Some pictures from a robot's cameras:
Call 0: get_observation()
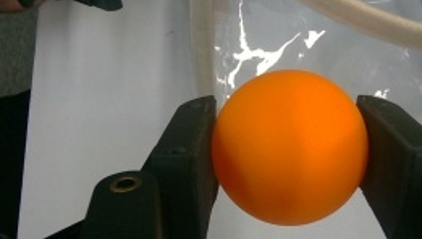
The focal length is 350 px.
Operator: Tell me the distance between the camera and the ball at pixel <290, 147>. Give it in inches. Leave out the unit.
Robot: 3.3
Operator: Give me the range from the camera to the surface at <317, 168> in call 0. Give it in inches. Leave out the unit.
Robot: 3.3
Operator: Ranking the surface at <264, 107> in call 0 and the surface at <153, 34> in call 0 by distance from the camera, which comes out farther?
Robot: surface at <153, 34> in call 0
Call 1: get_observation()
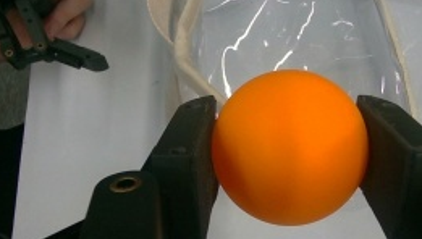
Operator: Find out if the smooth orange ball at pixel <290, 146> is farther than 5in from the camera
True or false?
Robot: False.
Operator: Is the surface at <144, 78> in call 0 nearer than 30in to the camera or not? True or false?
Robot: True.
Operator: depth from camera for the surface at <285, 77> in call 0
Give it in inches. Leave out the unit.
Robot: 3.8
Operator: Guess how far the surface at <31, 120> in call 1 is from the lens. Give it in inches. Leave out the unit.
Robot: 15.1
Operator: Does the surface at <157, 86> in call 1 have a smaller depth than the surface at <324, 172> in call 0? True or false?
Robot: False.
